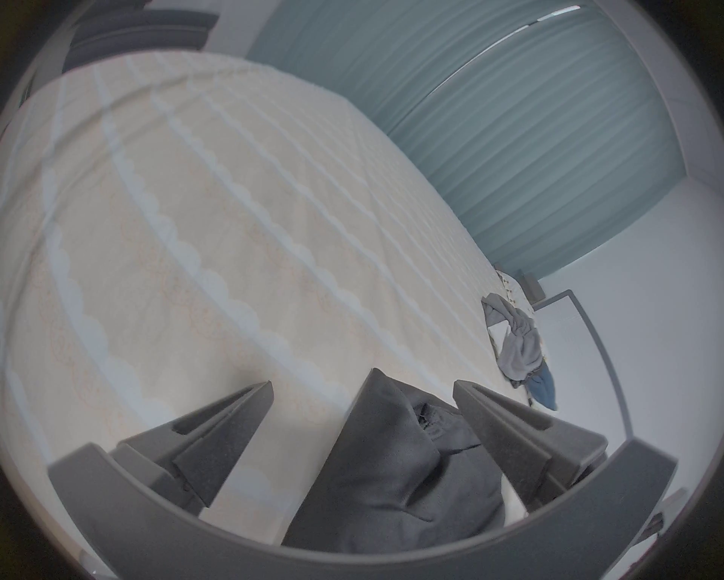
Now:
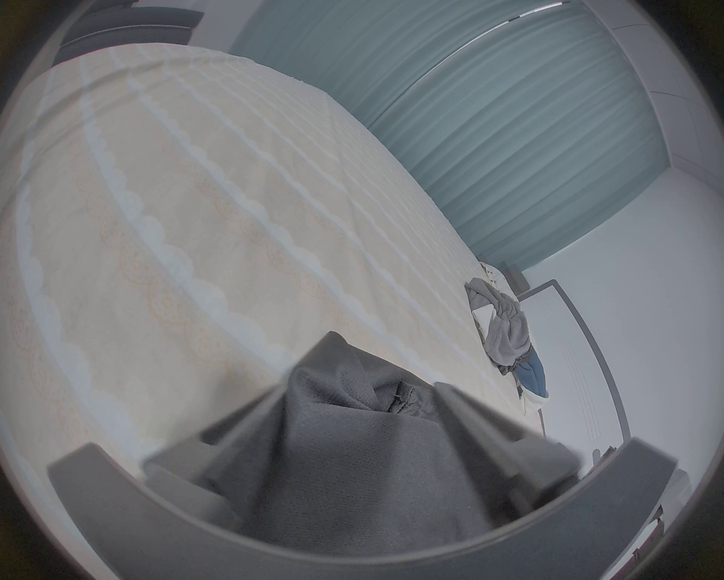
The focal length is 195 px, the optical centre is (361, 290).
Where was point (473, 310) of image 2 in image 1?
[488, 327]
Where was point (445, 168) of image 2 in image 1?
[464, 176]
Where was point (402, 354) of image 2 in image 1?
[425, 378]
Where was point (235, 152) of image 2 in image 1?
[275, 188]
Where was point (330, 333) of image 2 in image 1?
[374, 370]
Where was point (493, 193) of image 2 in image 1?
[511, 201]
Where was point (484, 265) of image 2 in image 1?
[501, 274]
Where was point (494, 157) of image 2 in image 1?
[513, 165]
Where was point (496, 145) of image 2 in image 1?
[515, 153]
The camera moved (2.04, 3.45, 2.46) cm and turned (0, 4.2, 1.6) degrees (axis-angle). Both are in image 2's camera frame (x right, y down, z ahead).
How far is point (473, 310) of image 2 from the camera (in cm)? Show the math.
In image 1: (488, 327)
Lens distortion: too large to triangulate
Depth by eye ≈ 42.7 cm
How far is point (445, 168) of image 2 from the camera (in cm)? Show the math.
In image 1: (464, 176)
Lens distortion: too large to triangulate
Depth by eye ≈ 115.5 cm
